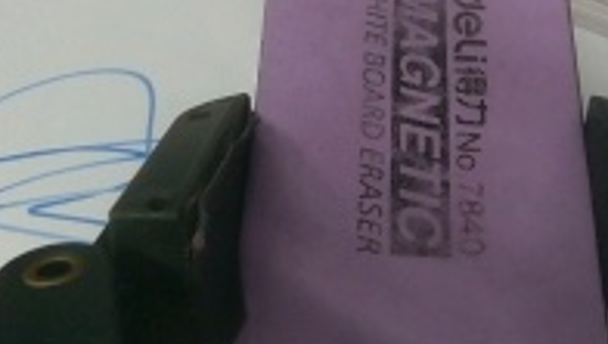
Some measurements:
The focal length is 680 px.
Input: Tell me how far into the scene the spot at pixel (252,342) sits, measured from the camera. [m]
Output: 0.088 m
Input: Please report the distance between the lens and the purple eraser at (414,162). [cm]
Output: 9.3 cm
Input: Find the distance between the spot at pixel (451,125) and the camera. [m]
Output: 0.094 m
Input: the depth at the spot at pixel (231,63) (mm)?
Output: 213 mm
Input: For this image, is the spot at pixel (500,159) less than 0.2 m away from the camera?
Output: yep
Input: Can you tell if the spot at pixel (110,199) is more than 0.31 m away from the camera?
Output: nope
